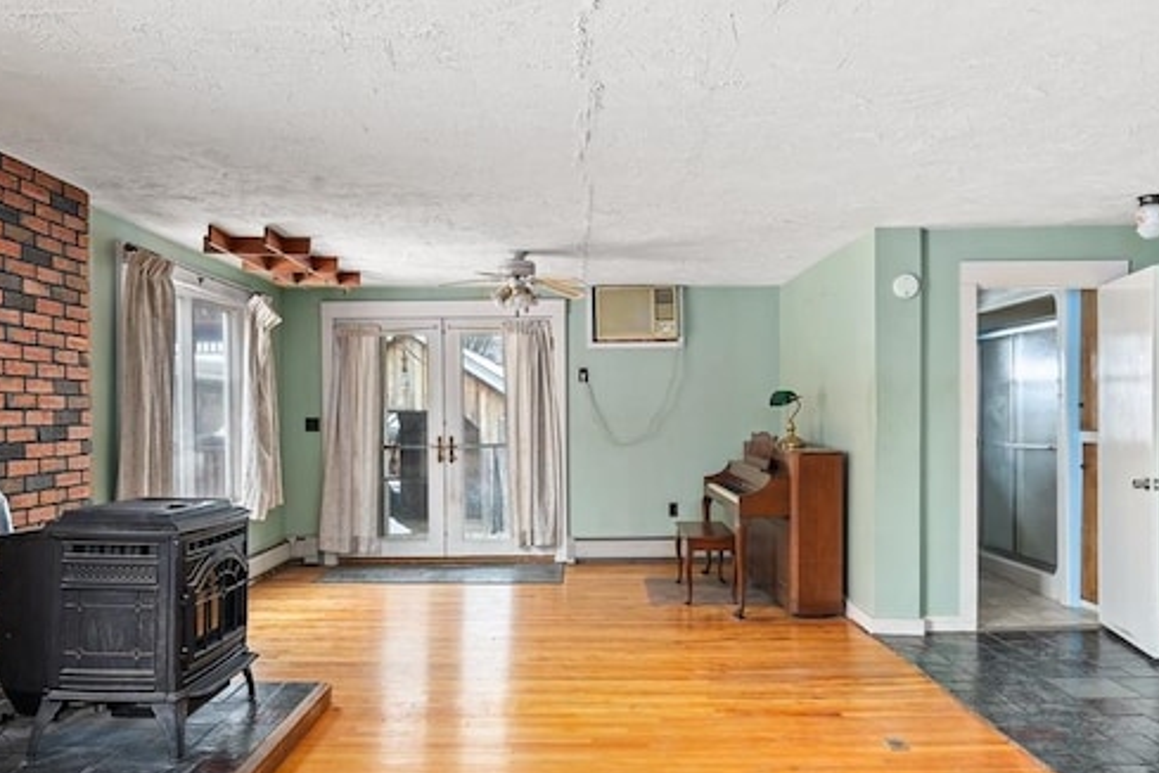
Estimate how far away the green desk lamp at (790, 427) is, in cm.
512.3
